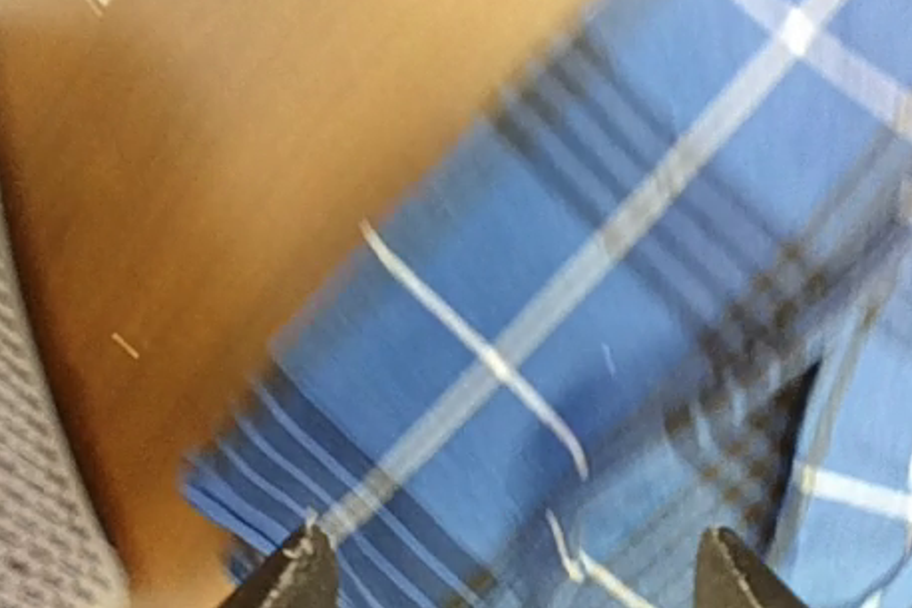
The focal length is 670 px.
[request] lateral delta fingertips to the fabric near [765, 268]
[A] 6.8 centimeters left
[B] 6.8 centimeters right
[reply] B
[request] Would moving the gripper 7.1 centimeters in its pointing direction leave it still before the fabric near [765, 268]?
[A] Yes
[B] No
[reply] A
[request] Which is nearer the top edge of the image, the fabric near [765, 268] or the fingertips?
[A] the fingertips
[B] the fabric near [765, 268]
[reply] B
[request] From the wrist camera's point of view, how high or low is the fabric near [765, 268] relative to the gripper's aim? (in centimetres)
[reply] 0.3 centimeters up
